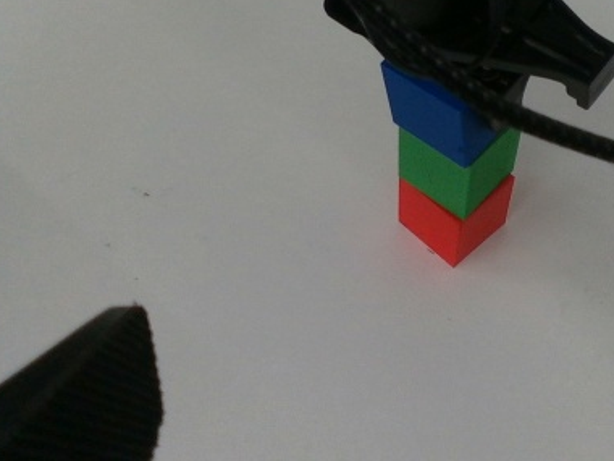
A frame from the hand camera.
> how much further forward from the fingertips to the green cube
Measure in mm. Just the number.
264
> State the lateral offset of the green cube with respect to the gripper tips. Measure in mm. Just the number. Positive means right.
30
